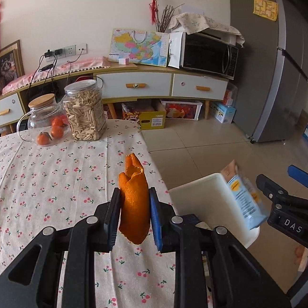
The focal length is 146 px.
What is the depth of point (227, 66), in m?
0.71
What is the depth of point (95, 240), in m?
0.07
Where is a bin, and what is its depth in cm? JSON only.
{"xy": [199, 196], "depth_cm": 40.0}
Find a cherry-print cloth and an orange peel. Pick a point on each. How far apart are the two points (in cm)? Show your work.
Cherry-print cloth: at (19, 177), depth: about 28.2 cm
Orange peel: at (134, 201), depth: about 10.0 cm
Gap across the image: about 29.2 cm
Depth gap = 28.2 - 10.0 = 18.2 cm
Distance = sqrt(gap across the image^2 + depth gap^2) = sqrt(29.2^2 + 18.2^2) = 34.4 cm
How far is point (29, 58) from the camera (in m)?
0.72
